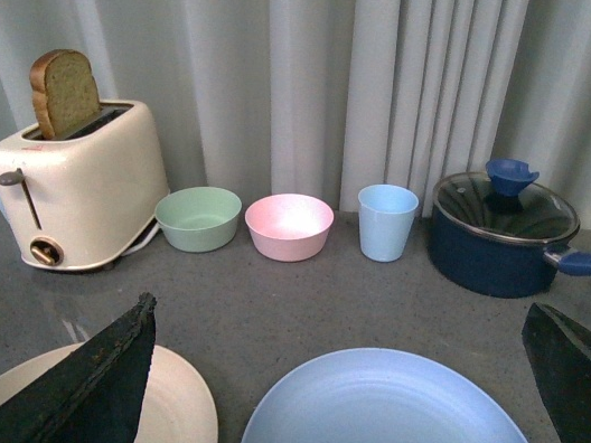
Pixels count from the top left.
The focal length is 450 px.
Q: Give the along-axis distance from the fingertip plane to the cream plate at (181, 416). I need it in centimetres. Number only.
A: 15.8
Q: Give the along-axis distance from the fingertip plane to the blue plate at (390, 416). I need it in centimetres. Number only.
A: 16.9
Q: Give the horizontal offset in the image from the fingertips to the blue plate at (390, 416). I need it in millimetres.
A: 70 to the right
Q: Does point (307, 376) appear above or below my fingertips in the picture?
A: below
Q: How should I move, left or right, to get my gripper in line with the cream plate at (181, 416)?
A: left
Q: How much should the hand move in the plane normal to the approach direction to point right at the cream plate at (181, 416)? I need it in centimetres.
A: 10.5 to the left, then 25.8 down
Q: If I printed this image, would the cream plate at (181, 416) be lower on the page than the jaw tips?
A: yes
